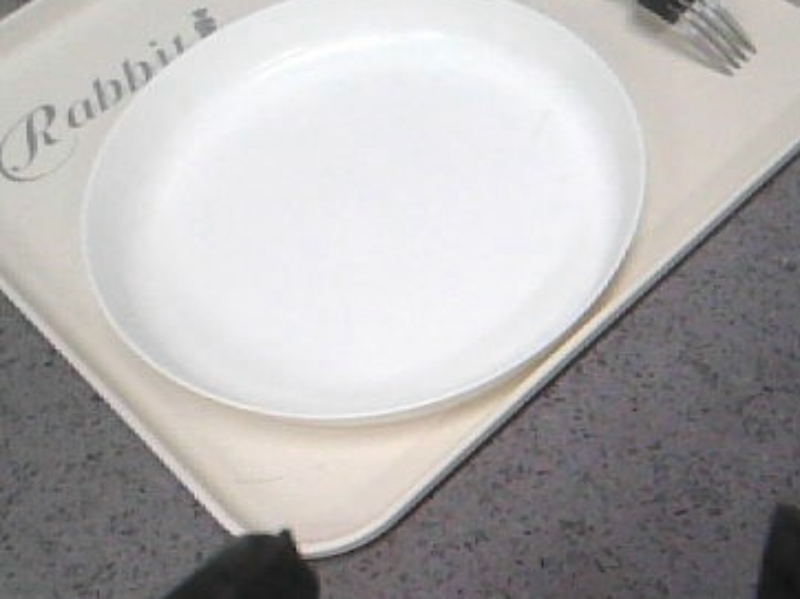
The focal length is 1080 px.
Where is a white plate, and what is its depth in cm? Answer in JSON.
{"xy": [370, 197], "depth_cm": 37.1}
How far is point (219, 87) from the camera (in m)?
0.39
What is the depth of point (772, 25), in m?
0.41
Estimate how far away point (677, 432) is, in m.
0.32
